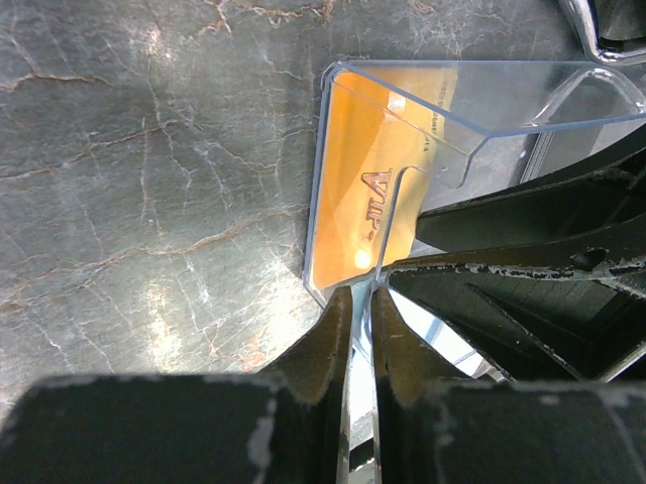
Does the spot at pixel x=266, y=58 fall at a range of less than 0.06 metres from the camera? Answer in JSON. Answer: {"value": false}
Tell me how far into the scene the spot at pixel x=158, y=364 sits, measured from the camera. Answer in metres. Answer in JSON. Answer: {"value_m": 0.165}
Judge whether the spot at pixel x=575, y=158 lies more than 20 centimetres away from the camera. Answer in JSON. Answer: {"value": true}
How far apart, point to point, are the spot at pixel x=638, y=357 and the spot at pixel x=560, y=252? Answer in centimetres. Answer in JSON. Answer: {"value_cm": 3.6}
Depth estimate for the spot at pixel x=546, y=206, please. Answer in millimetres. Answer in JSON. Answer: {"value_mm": 156}
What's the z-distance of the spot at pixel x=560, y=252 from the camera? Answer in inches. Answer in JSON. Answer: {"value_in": 4.8}
